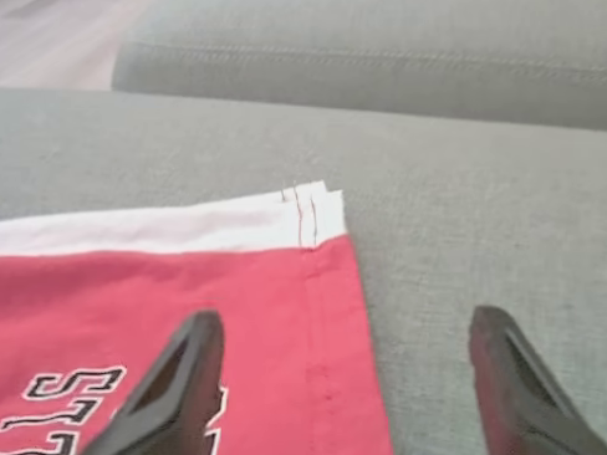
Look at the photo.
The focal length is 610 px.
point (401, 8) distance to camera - 0.53 meters
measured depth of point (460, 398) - 0.17 meters
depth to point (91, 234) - 0.22 meters
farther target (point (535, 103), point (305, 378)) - point (535, 103)
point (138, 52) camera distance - 0.58 meters
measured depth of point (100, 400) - 0.17 meters
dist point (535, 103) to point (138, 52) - 0.35 meters
